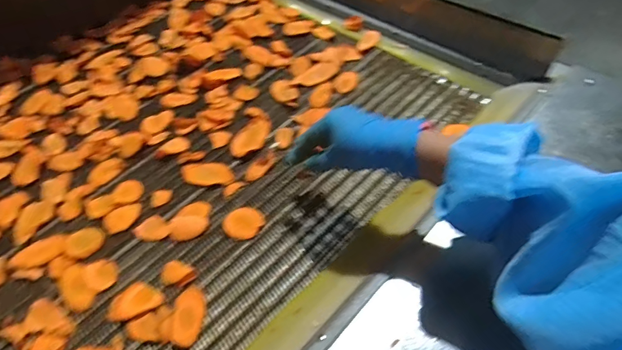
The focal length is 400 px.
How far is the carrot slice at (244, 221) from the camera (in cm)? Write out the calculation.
Edge pixels: (222, 223), (265, 223)
Real size ≈ 5.8 cm
Size in pixels = 265 - 222 = 43 px
Distance from the camera = focal length * real size / size in pixels = 400 * 5.8 / 43 = 54.0 cm
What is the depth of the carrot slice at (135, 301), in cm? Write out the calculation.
Edge pixels: (107, 316), (162, 292)
Real size ≈ 7.1 cm
Size in pixels = sqrt((162 - 107)^2 + (316 - 292)^2) = 60 px
Distance from the camera = focal length * real size / size in pixels = 400 * 7.1 / 60 = 47.3 cm
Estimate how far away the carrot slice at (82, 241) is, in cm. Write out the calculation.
Edge pixels: (64, 252), (105, 233)
Real size ≈ 5.9 cm
Size in pixels = sqrt((105 - 64)^2 + (252 - 233)^2) = 45 px
Distance from the camera = focal length * real size / size in pixels = 400 * 5.9 / 45 = 52.4 cm
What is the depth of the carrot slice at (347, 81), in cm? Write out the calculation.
Edge pixels: (332, 82), (359, 82)
Real size ≈ 4.5 cm
Size in pixels = 359 - 332 = 27 px
Distance from the camera = focal length * real size / size in pixels = 400 * 4.5 / 27 = 66.7 cm
